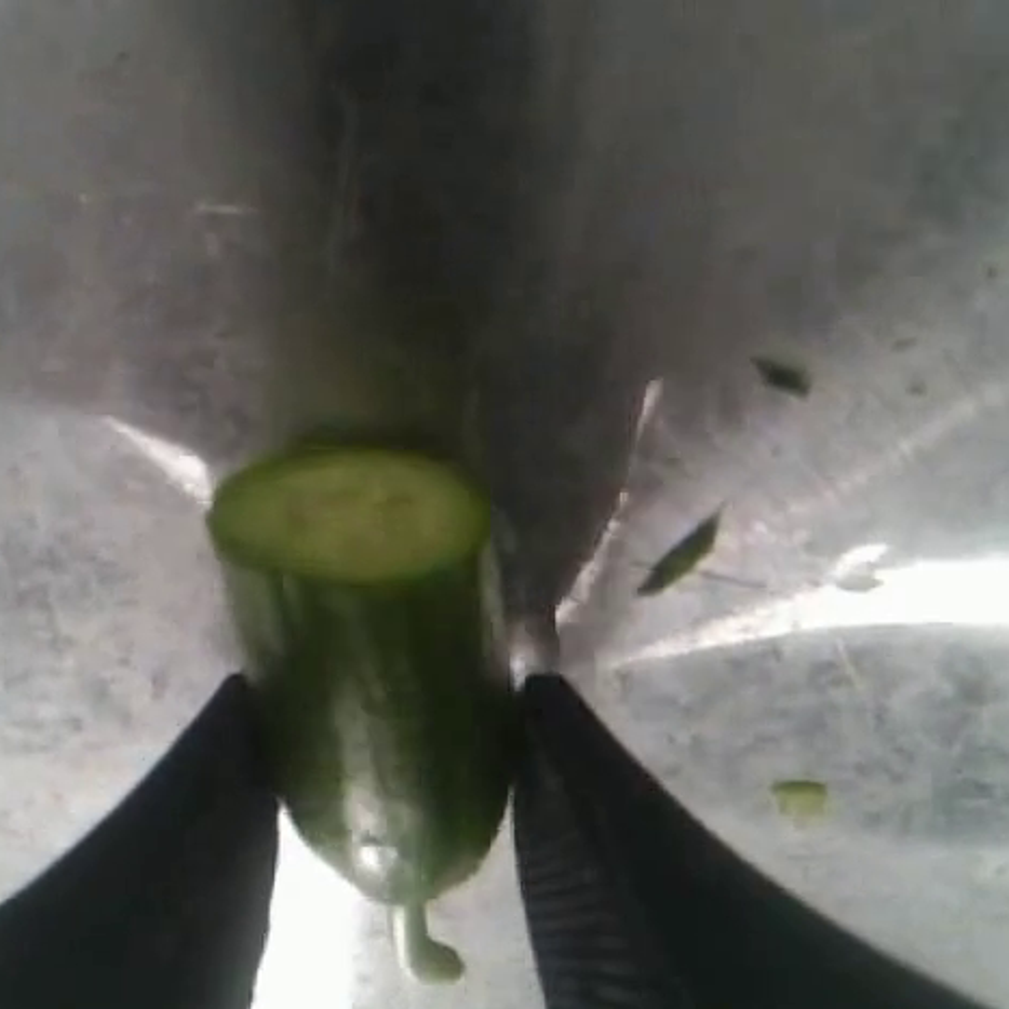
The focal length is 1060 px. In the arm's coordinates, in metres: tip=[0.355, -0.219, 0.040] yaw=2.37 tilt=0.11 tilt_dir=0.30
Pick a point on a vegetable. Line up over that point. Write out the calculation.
Vegetable: at (355, 627)
Going straight down, the gripper lands at: (397, 753)
Gap right in the picture ≈ -0.003 m
Gap up in the picture ≈ 0.028 m
Picture right, in the arm's axes = (cos(yaw), sin(yaw)) = (cos(2.37), sin(2.37)) = (-0.717, 0.697)
Picture up, in the arm's axes = (-sin(yaw), cos(yaw)) = (-0.697, -0.717)
Move = gap right × picture right + gap up × picture up = -0.003 × (-0.717, 0.697) + 0.028 × (-0.697, -0.717) = (-0.017, -0.022) m
Target = tip + move = (0.355, -0.219) + (-0.017, -0.022) = (0.338, -0.241) m
Distance to move = √((-0.017)² + (-0.022)²) = 0.028 m
Lined up to begin with (within 0.02 m)? 0.028 ≥ 0.02, so no
